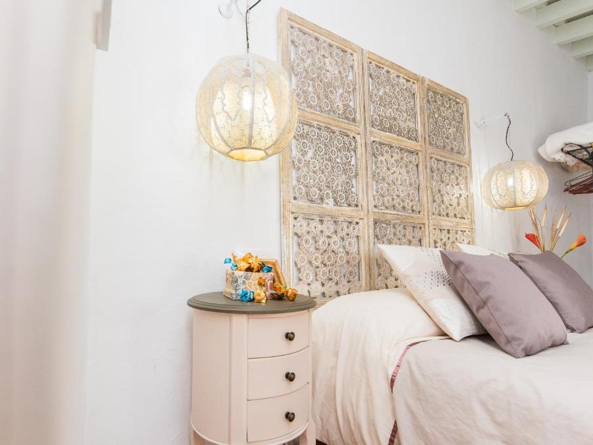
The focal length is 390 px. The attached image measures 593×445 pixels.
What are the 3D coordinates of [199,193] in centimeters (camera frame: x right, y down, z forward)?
(-38, -11, 156)

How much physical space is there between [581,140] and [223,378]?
3436 mm

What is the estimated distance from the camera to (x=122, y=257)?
53.3 inches

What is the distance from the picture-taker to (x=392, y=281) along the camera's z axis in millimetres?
2189

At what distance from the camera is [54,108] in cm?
43

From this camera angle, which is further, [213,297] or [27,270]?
[213,297]

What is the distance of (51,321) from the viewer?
0.50 metres

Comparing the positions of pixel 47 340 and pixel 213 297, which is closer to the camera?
pixel 47 340

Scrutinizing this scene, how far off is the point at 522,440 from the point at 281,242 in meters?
1.09

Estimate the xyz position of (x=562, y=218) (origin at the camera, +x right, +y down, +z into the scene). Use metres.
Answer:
(2.54, -0.04, 3.79)

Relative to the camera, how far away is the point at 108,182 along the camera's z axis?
1.34 metres

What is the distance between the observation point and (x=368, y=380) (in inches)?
56.4

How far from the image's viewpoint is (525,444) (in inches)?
42.1

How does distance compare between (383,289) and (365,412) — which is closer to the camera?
(365,412)

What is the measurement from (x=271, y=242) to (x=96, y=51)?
0.96 meters

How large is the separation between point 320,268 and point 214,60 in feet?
3.39

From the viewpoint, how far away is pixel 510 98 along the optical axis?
3390 millimetres

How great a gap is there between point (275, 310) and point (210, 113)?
28.8 inches

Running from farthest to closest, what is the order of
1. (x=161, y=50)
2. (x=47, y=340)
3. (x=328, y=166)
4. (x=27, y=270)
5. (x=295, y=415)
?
(x=328, y=166) → (x=161, y=50) → (x=295, y=415) → (x=47, y=340) → (x=27, y=270)

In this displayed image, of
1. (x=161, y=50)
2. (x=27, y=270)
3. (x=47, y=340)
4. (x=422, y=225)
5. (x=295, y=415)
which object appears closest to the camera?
(x=27, y=270)

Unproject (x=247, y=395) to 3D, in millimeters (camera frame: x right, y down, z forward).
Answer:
(-145, 513, 1172)

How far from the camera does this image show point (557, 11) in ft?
11.9

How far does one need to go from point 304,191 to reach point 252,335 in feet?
2.77
